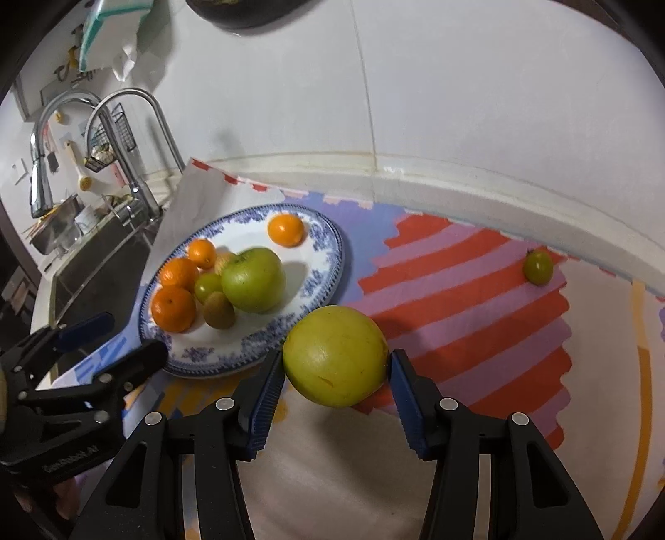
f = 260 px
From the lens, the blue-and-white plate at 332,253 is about 8.4 inches away.
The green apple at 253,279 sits 6.6 inches from the camera.
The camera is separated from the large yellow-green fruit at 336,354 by 3.9 inches.
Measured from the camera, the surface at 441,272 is 7.7 inches away.
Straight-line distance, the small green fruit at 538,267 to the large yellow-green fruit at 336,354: 6.9 inches.
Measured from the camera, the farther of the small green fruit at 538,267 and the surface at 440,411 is the small green fruit at 538,267.
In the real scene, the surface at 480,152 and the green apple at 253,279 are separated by 8.4 inches, point to point.
